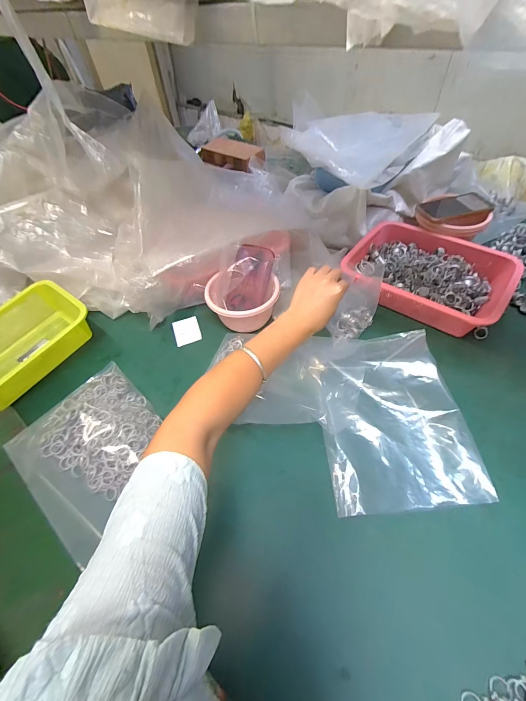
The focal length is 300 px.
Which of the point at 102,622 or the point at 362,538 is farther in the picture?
the point at 362,538

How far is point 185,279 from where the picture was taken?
61.9 centimetres

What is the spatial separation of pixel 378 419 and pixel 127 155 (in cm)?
72.1

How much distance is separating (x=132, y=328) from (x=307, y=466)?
478mm

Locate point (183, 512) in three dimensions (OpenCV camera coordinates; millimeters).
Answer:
(-65, 133, 246)

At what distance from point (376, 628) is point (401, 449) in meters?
0.219

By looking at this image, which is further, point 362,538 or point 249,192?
point 249,192

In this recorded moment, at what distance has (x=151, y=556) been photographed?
21.2 centimetres

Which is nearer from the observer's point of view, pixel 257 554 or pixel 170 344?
pixel 257 554

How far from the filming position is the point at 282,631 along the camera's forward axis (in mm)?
368

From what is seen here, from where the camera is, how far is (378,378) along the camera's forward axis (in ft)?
1.603

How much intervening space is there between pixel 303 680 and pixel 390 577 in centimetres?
14.9

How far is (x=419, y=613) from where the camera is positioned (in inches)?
13.88

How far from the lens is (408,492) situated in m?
0.424

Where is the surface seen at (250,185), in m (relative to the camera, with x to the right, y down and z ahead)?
(-0.030, -0.415, 0.750)

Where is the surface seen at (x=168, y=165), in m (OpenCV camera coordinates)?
(-0.199, -0.389, 0.627)

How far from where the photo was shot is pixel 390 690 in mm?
320

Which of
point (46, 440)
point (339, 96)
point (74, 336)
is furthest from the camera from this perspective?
point (339, 96)

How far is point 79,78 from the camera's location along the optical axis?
0.953 metres

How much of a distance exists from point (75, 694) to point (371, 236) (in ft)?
2.529

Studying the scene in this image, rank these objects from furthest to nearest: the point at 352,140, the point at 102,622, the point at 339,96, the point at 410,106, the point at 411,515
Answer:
the point at 339,96, the point at 410,106, the point at 352,140, the point at 411,515, the point at 102,622

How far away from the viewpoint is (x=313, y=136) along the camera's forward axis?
0.686 m

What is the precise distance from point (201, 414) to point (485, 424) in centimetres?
46.2
